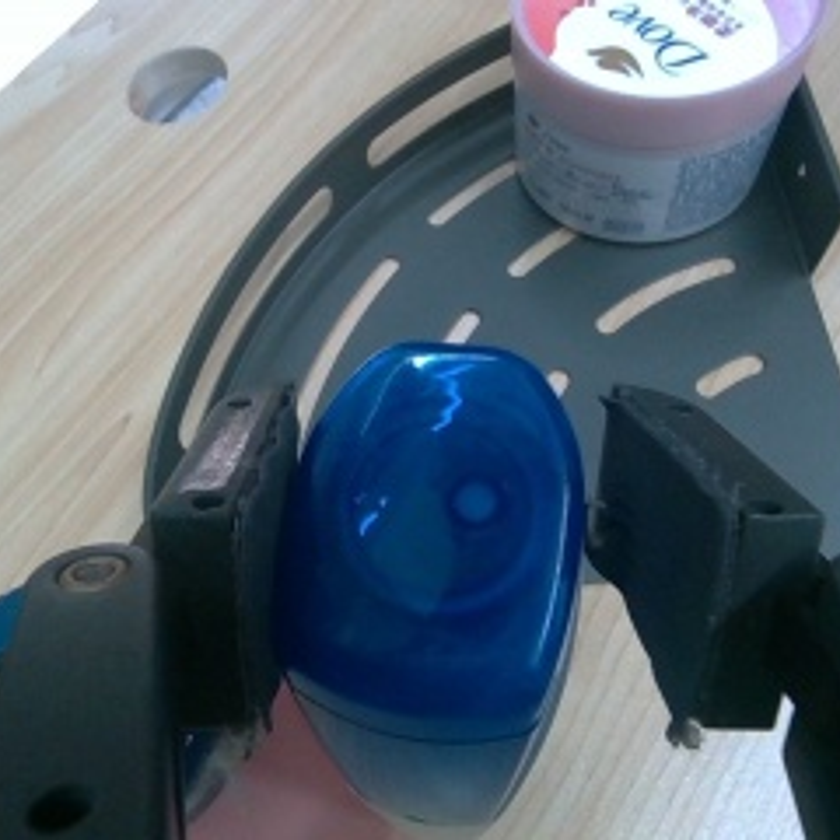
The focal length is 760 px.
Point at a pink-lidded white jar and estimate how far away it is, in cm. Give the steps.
Pixel: (656, 106)
Endpoints: (516, 122), (778, 122)
Apparent span = 778 - 516 = 262 px
Actual span ~ 8.4 cm
Depth = focal length * actual span / apparent span = 760 * 8.4 / 262 = 24.4 cm
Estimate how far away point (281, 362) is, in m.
0.287
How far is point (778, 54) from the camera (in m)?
0.222
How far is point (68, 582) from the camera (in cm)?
7.0
